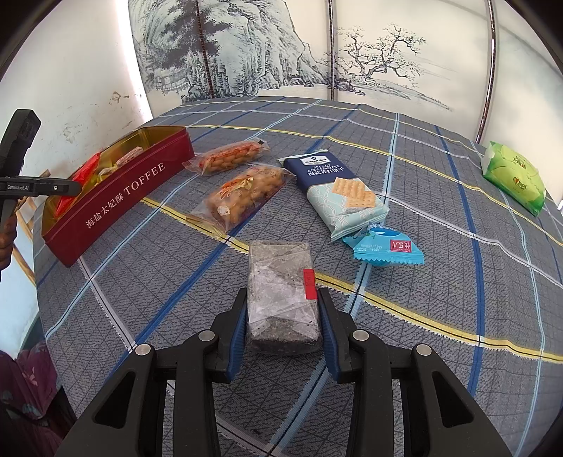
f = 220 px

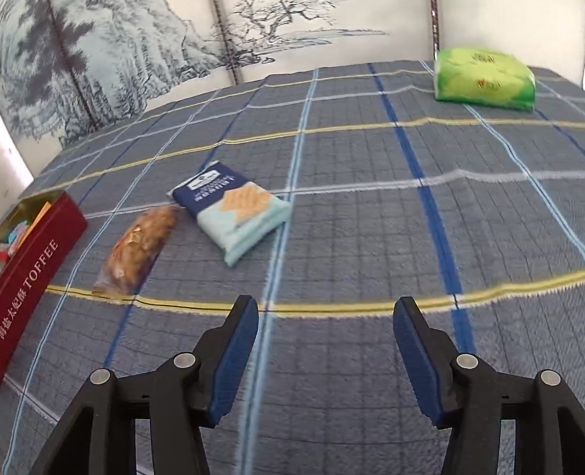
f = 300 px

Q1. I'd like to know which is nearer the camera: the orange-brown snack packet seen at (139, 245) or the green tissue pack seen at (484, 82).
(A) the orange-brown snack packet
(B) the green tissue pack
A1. A

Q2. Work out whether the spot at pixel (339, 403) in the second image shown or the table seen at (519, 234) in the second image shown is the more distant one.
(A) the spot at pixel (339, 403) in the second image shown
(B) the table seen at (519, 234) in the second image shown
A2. B

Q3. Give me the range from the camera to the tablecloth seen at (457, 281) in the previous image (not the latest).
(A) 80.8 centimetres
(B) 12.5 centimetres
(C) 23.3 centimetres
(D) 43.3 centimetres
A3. B

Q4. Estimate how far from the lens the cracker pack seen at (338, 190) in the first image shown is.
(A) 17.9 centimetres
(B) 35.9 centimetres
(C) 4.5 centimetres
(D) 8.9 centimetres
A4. A

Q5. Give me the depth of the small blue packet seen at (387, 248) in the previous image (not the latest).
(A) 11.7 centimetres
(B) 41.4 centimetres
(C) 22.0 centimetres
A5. A

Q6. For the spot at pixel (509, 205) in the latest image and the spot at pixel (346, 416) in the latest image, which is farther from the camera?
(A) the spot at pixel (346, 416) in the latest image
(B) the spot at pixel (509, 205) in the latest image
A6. B

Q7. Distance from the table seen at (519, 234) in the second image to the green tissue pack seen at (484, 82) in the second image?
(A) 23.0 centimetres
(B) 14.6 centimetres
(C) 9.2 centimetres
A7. A

